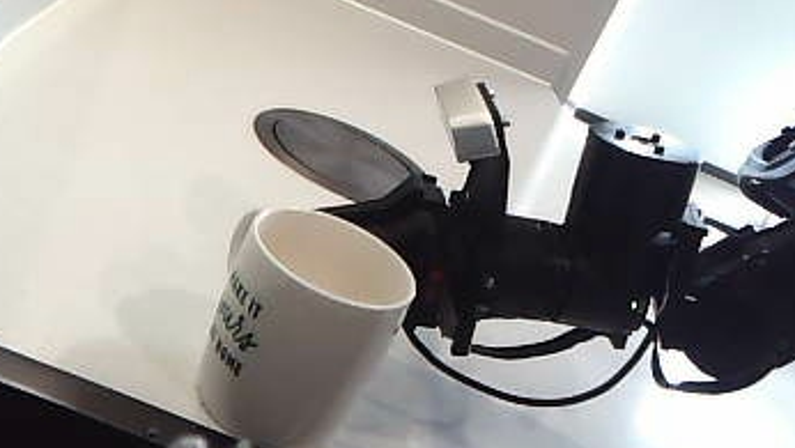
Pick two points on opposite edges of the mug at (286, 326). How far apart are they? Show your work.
Real span ≈ 8.1 cm
Edge pixels: (218, 298), (377, 364)
Span in pixels = √((377 − 218)² + (364 − 298)²) = 172 px
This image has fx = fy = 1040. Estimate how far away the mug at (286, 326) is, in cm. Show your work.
Distance = focal length × real span / span in pixels = 1040 × 8.1 / 172 = 49.0 cm
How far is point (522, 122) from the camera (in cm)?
115.8
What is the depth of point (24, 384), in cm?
46.0
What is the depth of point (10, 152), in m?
0.666
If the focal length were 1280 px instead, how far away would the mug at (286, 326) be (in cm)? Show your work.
Distance = focal length × real span / span in pixels = 1280 × 8.1 / 172 = 60.3 cm
